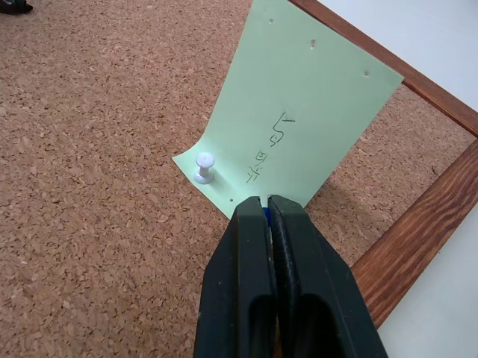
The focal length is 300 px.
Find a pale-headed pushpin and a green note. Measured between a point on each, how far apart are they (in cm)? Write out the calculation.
Pale-headed pushpin: at (205, 159), depth ≈ 10.7 cm
Green note: at (302, 92), depth ≈ 9.2 cm
Gap in the image plane ≈ 3.8 cm
Depth gap = 10.7 − 9.2 = 1.5 cm
Straight-line distance = √(gap in the image plane² + depth gap²) = √(3.8² + 1.5²) = 4.1 cm
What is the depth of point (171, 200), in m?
0.11
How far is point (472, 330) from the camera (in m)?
0.11
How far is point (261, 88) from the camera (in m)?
0.10
